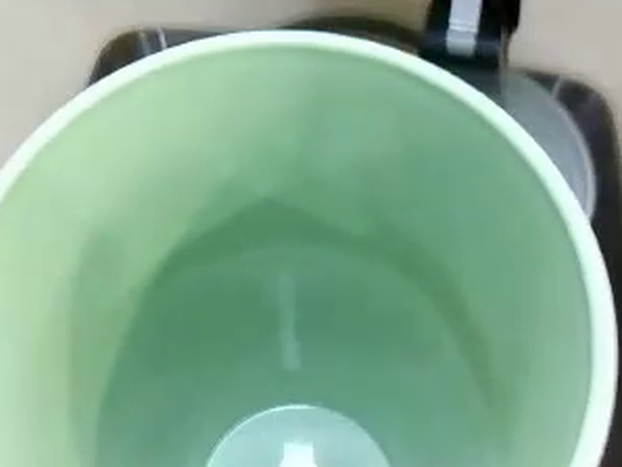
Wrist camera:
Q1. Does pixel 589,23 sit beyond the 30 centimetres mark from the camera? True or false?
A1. True.

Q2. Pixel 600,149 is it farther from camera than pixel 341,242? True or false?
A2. True.

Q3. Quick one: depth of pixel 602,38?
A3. 47 centimetres.

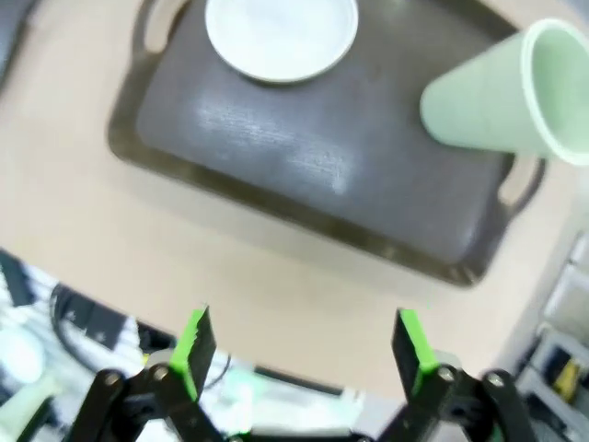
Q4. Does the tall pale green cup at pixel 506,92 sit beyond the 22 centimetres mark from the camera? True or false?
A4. False.

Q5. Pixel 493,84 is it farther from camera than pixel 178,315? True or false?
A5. False.

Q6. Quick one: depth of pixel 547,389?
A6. 121 centimetres.

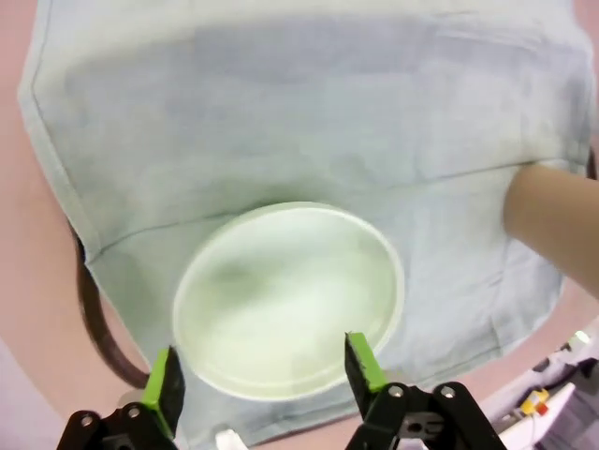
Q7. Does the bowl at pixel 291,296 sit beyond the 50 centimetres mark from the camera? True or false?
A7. False.

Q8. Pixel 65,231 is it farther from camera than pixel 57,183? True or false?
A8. True.

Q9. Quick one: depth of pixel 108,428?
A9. 9 centimetres.

